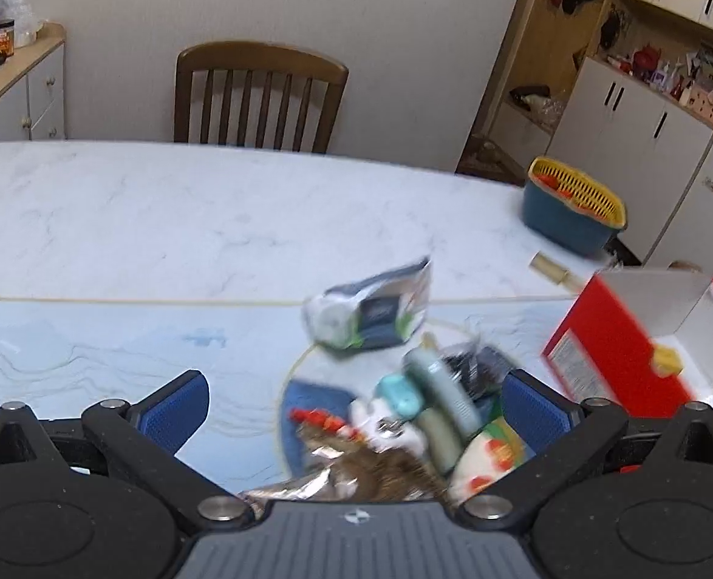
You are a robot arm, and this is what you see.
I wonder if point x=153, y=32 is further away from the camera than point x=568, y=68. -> no
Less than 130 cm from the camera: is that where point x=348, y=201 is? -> yes
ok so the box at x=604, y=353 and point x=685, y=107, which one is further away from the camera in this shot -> point x=685, y=107
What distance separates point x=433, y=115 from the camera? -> 140.0 cm
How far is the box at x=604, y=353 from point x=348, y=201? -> 35.9 cm
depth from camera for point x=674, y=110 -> 174.3 cm
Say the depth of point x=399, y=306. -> 39.0 cm
